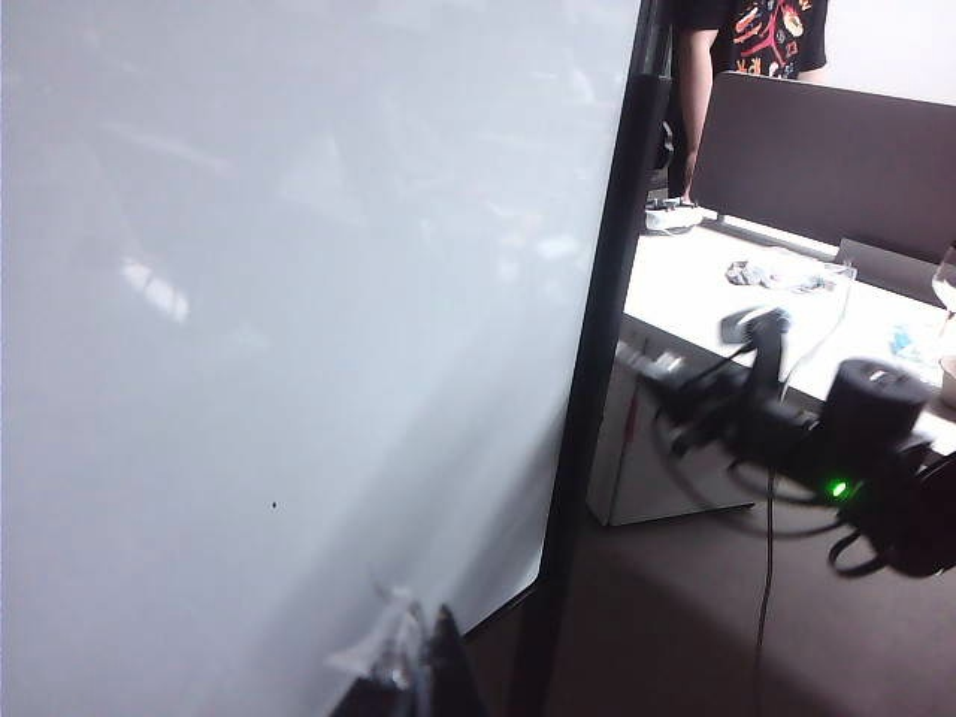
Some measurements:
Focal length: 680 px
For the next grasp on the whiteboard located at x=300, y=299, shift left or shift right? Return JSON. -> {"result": "left"}
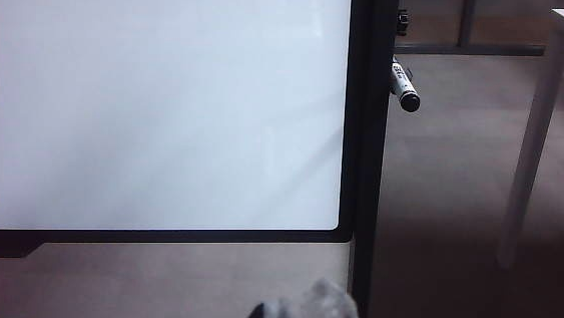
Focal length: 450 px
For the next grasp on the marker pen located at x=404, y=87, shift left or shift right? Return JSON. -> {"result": "right"}
